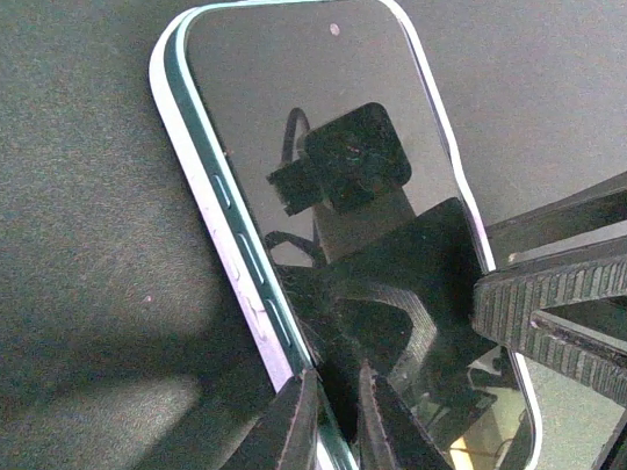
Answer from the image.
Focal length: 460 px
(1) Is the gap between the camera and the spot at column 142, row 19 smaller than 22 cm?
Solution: yes
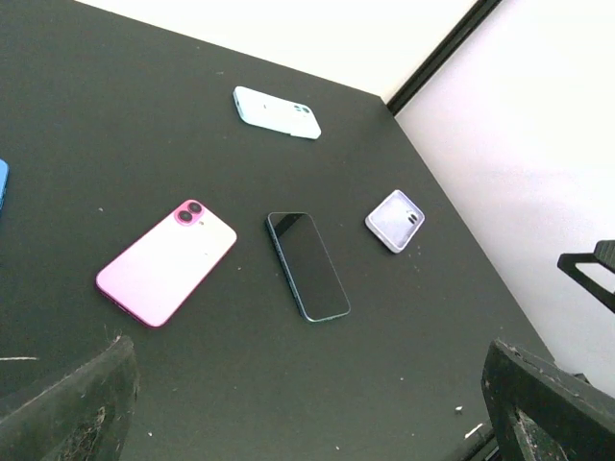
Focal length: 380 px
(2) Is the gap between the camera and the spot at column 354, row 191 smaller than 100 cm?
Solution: yes
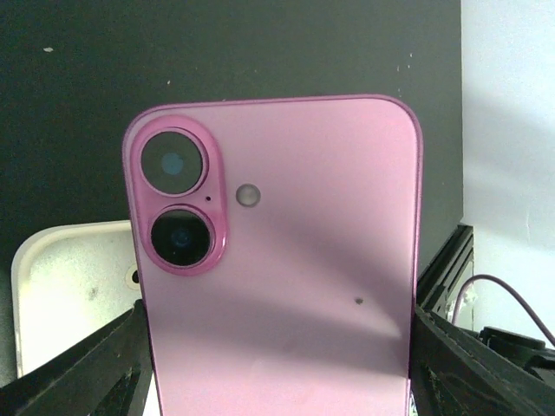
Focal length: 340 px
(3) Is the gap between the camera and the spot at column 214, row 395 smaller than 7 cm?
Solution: no
